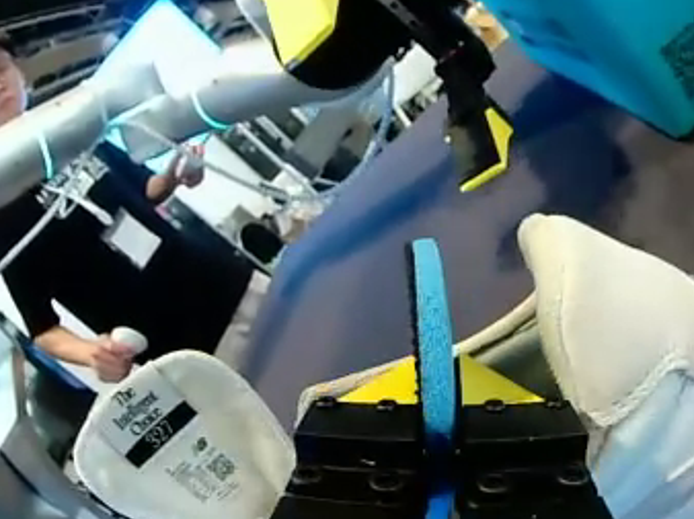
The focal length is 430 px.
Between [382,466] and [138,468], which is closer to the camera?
[382,466]

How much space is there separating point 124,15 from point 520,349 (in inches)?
277.43

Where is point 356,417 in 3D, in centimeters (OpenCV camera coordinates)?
(0.1, 3.3, 8.7)

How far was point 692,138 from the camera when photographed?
0.633ft

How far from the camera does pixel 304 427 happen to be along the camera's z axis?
0.276ft

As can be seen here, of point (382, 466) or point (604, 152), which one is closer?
point (382, 466)

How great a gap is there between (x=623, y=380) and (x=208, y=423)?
0.465 feet

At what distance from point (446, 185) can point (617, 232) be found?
27.0 centimetres

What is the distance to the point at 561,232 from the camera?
0.085 meters

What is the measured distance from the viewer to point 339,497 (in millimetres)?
73

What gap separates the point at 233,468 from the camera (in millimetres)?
156

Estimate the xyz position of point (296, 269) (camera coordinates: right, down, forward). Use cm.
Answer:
(-9.5, 2.0, 80.8)

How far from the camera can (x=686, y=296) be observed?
7.5cm

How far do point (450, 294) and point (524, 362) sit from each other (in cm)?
20.8

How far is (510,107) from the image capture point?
0.459m

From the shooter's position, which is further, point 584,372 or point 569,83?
point 569,83

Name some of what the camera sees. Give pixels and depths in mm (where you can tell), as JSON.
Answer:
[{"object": "insole", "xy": [430, 282]}, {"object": "tongue", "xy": [187, 452], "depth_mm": 151}]

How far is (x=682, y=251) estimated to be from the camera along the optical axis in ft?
0.546
